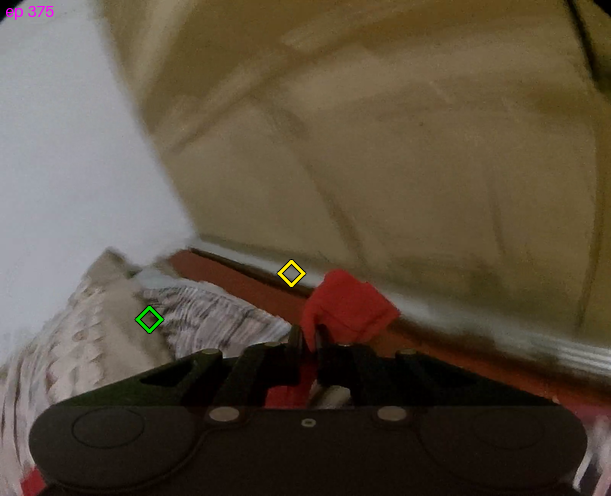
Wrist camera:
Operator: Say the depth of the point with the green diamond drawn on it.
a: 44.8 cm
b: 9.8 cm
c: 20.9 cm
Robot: a: 44.8 cm
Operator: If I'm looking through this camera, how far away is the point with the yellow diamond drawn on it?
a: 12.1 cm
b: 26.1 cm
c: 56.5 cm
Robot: c: 56.5 cm
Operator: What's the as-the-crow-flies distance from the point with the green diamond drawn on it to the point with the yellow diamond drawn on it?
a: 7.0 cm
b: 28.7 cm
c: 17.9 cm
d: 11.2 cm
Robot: b: 28.7 cm
